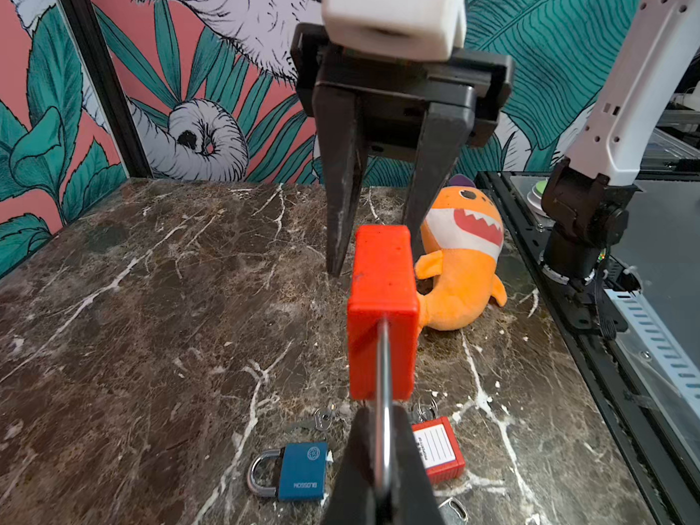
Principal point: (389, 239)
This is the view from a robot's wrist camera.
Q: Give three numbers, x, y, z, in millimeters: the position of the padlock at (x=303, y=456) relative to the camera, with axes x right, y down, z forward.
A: -63, 170, 273
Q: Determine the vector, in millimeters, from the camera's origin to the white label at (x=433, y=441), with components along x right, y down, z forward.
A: 43, 163, 280
